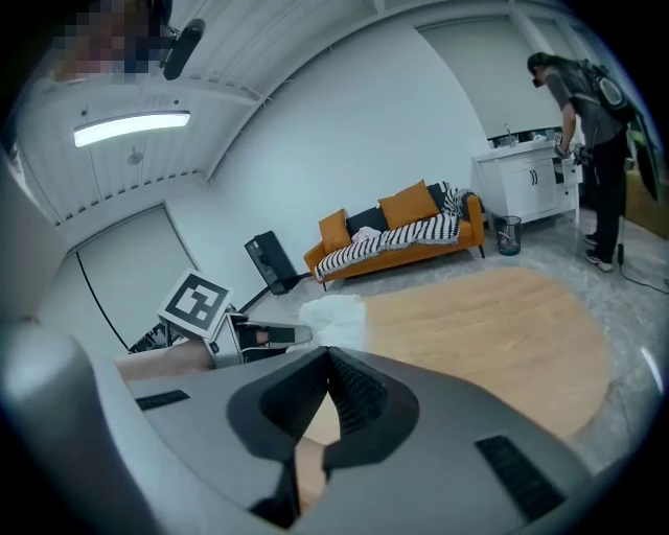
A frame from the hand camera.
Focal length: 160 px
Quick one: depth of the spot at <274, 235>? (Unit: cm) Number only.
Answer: 258.1
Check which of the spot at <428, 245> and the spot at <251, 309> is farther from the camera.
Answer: spot at <251, 309>
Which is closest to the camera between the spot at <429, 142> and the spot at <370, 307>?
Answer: spot at <370, 307>
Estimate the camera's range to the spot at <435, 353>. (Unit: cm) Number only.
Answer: 29.2
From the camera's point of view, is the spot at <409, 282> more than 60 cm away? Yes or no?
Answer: yes
